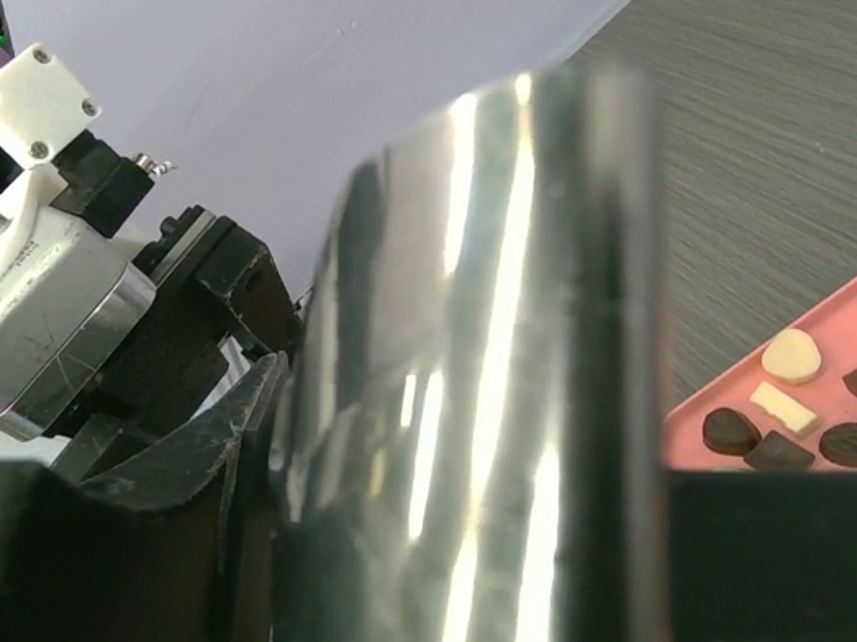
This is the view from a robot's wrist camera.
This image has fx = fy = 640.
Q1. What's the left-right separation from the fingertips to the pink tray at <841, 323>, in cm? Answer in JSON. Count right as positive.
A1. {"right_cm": 31.1}

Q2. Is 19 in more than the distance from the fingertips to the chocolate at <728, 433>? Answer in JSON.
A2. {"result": true}

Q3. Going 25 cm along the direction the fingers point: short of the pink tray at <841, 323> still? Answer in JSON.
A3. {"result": false}

